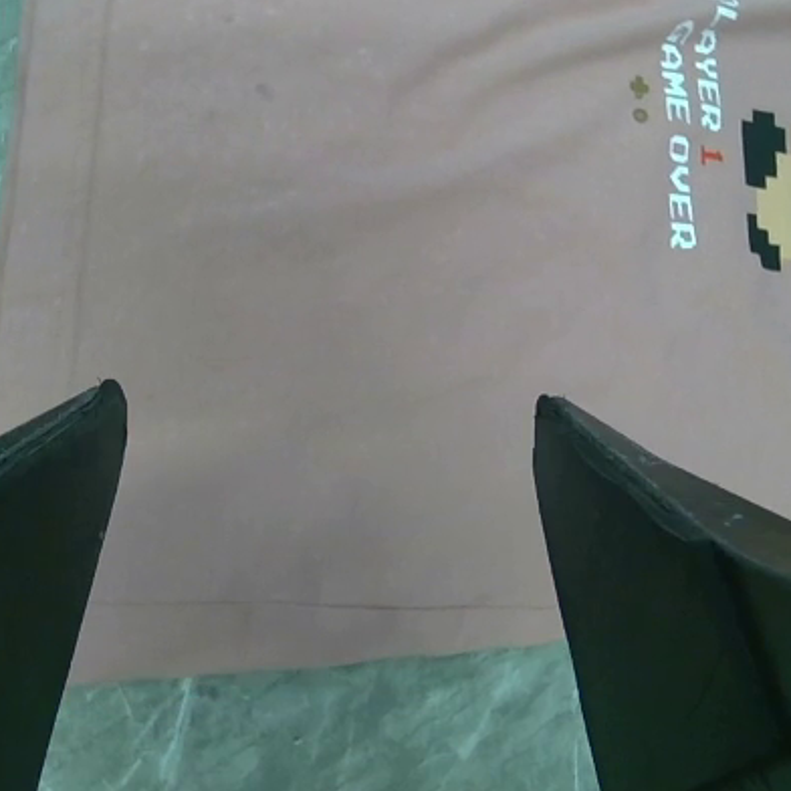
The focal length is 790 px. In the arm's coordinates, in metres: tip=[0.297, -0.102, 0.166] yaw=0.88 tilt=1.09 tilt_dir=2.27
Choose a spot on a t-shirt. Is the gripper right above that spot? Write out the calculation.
T-shirt: pixel (422, 130)
Spot straight below the gripper: (209, 432)
Gap right in the picture ~ 0.083 m
Gap up in the picture ~ 0.128 m
Picture right, in the arm's axes = (cos(yaw), sin(yaw)) = (cos(0.88), sin(0.88)) = (0.637, 0.771)
Picture up, in the arm's axes = (-sin(yaw), cos(yaw)) = (-0.771, 0.637)
Move = gap right * picture right + gap up * picture up = 0.083 * (0.637, 0.771) + 0.128 * (-0.771, 0.637) = (-0.046, 0.146) m
Goal = tip + move = (0.297, -0.102) + (-0.046, 0.146) = (0.251, 0.044) m
Distance to move = sqrt((-0.046)**2 + 0.146**2) = 0.153 m
Lined up (within 0.02 m)? 0.153 >= 0.02, so no
